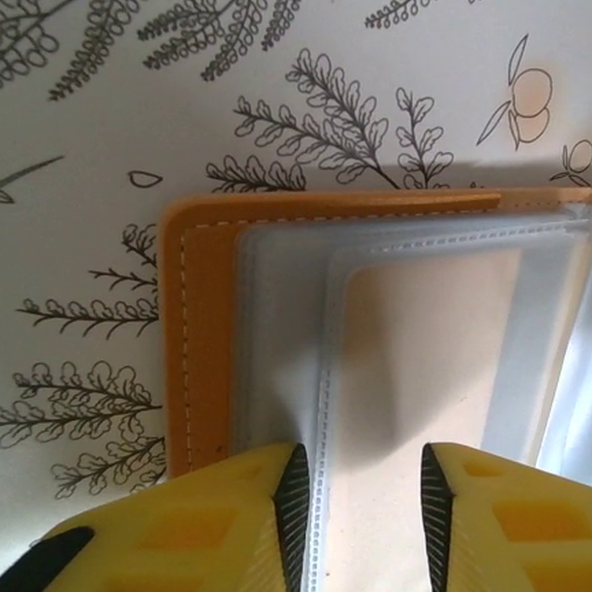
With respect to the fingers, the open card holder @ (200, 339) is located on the left.
